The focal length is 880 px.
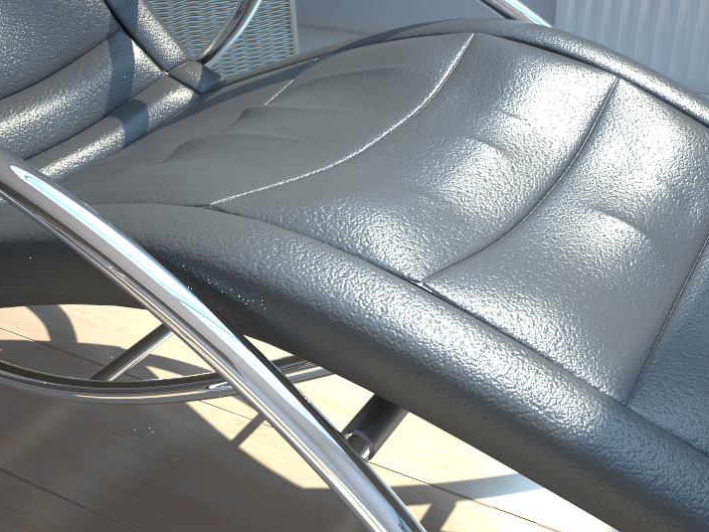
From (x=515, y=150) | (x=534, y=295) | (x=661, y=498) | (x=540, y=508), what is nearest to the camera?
(x=661, y=498)

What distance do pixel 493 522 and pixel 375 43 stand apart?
0.68 metres

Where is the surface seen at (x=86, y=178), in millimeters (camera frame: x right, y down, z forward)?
(-347, -113, 1165)

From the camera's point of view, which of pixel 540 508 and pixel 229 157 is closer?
pixel 229 157

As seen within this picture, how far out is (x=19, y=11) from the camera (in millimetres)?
1364

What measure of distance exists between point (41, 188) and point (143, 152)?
0.51 meters

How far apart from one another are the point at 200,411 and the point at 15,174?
0.75 metres

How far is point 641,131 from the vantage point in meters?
1.00

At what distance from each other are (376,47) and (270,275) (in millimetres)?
616

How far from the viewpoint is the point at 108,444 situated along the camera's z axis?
1.32 meters

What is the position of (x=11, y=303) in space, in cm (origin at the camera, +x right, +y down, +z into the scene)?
(-32, 4, 85)

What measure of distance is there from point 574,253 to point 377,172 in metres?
0.20

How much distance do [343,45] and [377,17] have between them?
1798mm

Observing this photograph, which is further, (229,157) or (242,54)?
(242,54)

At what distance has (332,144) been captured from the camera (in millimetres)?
941

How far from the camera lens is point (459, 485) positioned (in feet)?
3.94

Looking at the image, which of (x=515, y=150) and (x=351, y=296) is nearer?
(x=351, y=296)

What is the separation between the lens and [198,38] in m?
2.37

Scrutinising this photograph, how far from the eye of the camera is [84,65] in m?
1.40

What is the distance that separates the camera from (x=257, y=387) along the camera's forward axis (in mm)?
642

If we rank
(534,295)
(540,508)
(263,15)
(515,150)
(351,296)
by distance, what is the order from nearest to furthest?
1. (351,296)
2. (534,295)
3. (515,150)
4. (540,508)
5. (263,15)

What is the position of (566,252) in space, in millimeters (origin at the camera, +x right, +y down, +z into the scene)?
(196, -13, 807)

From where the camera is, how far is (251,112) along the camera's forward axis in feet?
3.62
